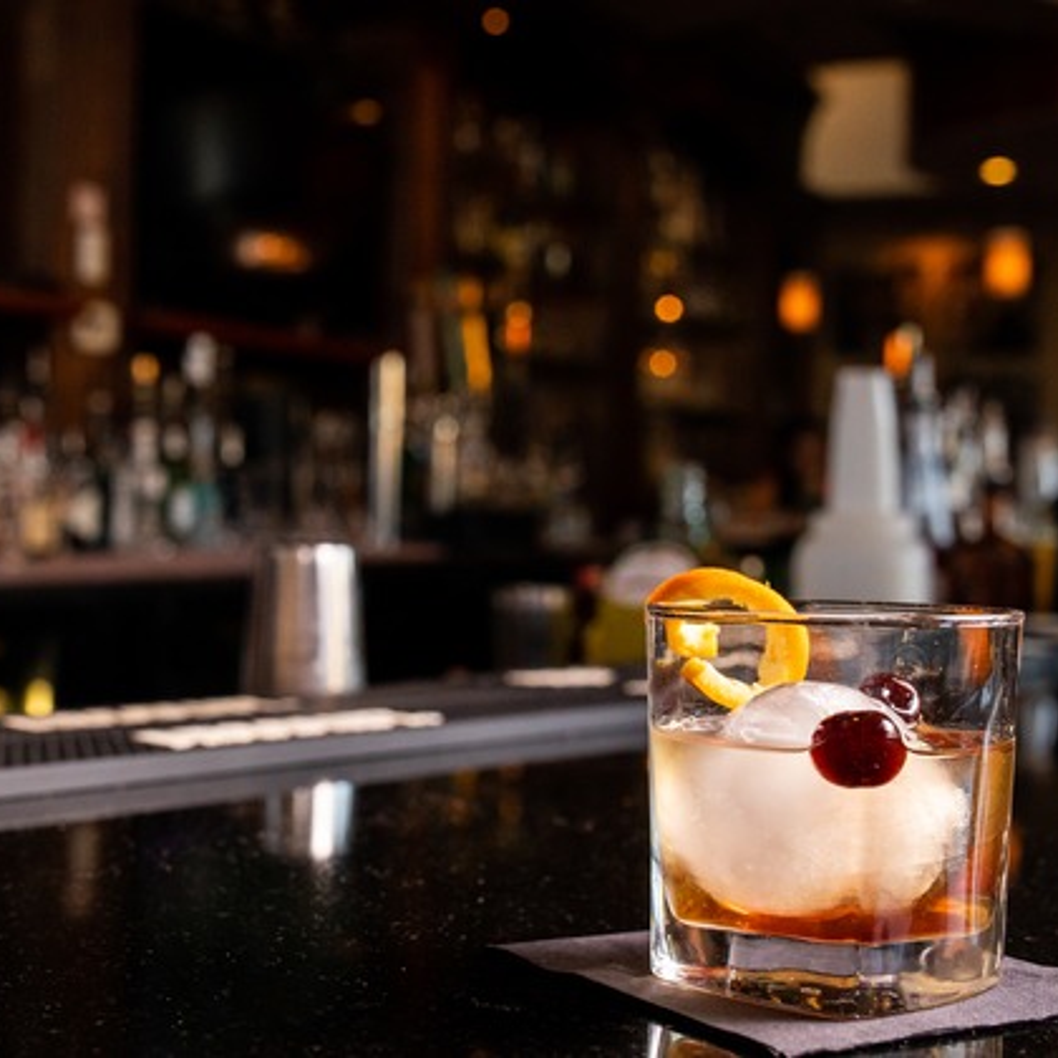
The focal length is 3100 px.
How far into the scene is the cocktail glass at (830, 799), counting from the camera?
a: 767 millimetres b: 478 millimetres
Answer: a
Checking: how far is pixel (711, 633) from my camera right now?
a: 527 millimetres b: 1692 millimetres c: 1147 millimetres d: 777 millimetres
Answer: d
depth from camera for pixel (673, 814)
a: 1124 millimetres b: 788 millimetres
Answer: b
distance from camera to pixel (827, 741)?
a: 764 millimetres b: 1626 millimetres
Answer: a
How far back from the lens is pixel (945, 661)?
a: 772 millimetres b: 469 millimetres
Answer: a
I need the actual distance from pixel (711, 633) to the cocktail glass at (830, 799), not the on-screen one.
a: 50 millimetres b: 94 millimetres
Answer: a
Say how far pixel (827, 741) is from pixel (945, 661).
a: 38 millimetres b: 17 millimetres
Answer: a
